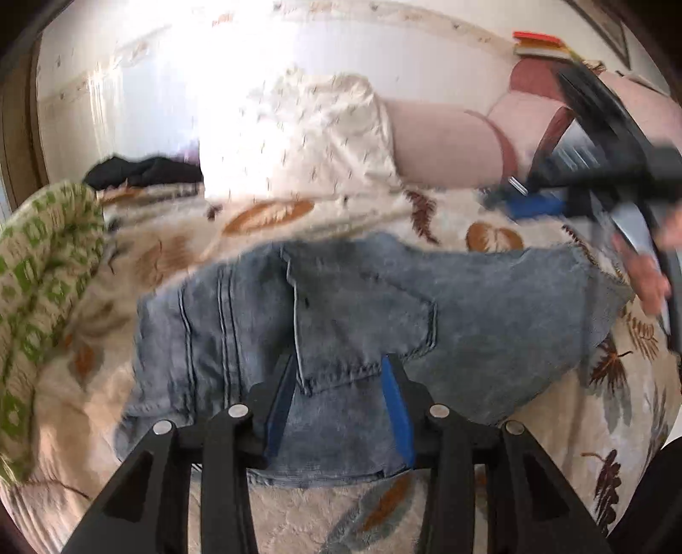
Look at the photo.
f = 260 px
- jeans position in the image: column 383, row 315
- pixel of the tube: Not in this picture.
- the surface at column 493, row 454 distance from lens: 0.058 m.
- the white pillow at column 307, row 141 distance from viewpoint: 0.402 m.
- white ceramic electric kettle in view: No.
